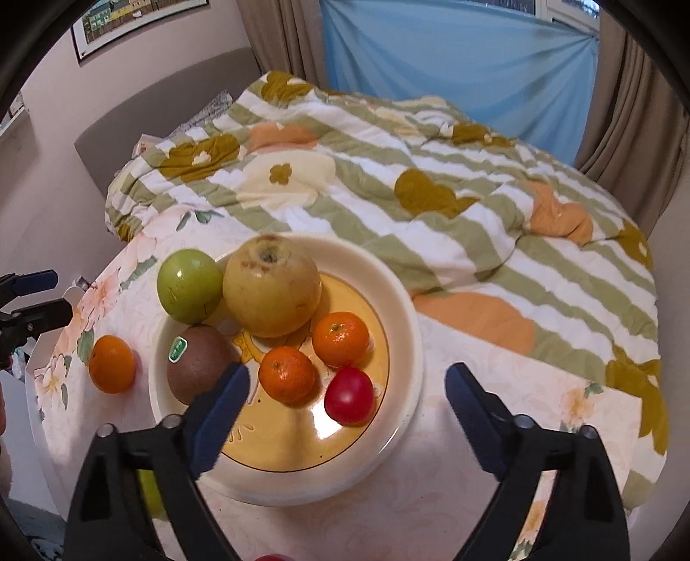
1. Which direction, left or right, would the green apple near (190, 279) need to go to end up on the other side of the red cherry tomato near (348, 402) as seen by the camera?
Right.
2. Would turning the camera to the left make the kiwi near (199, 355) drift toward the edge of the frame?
No.
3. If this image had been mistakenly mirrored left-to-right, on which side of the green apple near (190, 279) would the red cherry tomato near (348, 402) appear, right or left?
Left.
